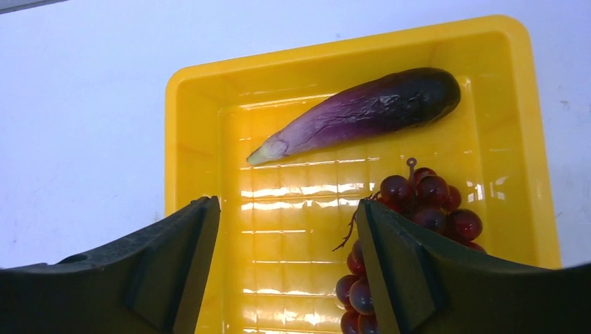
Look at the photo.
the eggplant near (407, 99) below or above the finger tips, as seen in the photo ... Above.
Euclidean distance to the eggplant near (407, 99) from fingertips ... 11.9 centimetres.
